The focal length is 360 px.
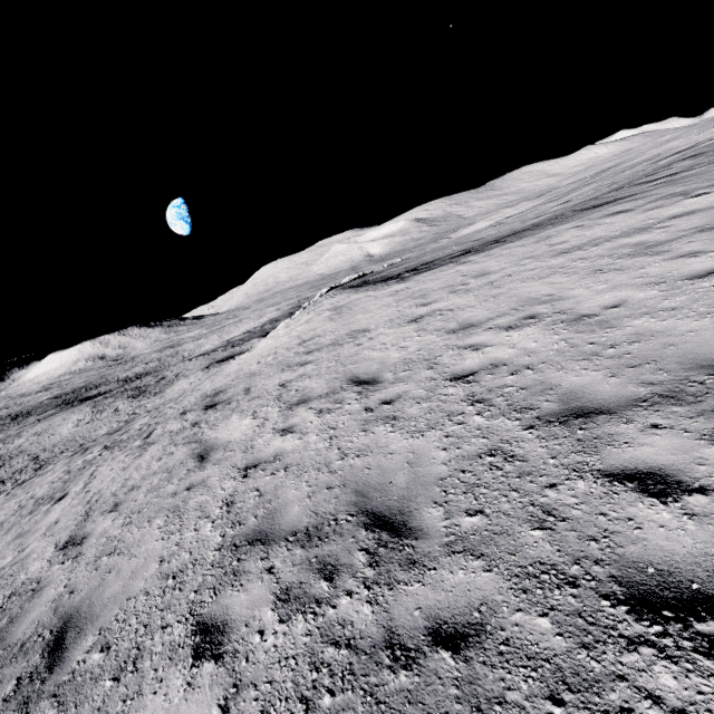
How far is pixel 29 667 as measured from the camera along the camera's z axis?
4016mm

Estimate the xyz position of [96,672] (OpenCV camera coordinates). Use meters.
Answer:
(-2.57, 3.11, 3.52)

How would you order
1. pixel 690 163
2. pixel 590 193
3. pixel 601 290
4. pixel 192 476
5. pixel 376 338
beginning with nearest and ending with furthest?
pixel 601 290, pixel 192 476, pixel 376 338, pixel 690 163, pixel 590 193

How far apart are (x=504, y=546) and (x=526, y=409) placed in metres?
2.01

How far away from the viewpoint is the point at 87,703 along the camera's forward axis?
3215 mm

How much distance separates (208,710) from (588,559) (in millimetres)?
3045

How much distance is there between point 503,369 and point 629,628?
3.91 metres

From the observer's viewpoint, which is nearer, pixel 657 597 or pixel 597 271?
pixel 657 597

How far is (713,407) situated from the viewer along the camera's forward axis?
334 cm

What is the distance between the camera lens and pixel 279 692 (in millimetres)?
2598

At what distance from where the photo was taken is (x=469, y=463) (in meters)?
4.07

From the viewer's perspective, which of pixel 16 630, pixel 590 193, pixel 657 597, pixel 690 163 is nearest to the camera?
pixel 657 597

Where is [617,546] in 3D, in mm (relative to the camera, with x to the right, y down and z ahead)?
(1891, 1373, 2592)

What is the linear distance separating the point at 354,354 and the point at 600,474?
7152 millimetres

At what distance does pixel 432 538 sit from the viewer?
3.33 meters

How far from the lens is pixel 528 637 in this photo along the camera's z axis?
2.29 m

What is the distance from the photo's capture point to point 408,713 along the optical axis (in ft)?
7.12

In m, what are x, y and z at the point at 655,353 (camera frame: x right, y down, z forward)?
(3.72, -0.05, 4.45)

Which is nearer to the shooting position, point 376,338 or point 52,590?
point 52,590

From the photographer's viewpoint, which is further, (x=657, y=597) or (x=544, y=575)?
(x=544, y=575)

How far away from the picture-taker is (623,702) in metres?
1.85

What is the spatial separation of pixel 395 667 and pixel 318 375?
7430 mm

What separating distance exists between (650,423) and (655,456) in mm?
490
